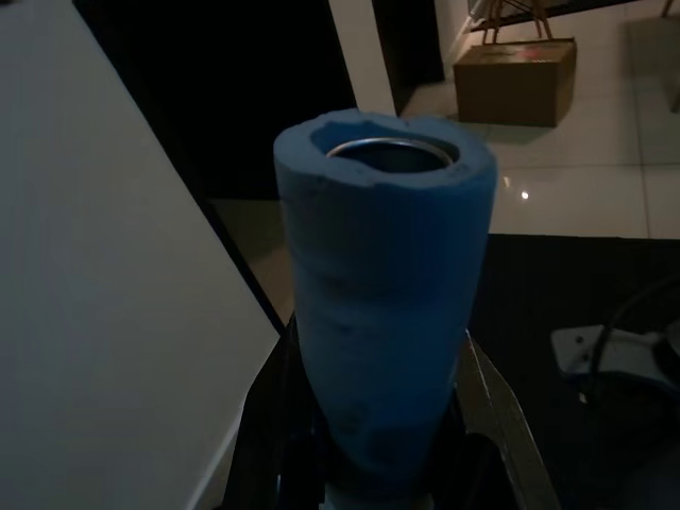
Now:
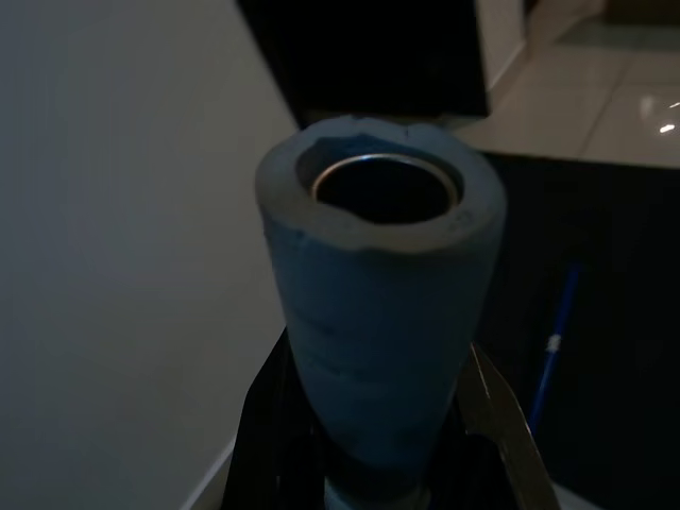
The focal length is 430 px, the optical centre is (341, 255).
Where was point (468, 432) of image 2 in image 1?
on the gripper
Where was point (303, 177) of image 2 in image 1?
on the gripper
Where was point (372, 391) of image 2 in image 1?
on the gripper
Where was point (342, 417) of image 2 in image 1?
on the gripper
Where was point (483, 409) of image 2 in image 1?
on the gripper
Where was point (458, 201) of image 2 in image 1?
on the gripper
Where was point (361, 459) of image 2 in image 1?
on the gripper
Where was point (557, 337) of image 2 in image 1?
hidden
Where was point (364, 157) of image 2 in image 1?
moved
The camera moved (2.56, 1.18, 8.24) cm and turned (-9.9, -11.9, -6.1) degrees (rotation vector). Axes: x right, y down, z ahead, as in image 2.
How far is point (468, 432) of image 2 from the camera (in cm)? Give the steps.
In image 1: it moves with the camera, so can't triangulate
Depth ≈ 6.3 cm
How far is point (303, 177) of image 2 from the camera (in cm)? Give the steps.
In image 1: it moves with the camera, so can't triangulate
Depth ≈ 6.1 cm
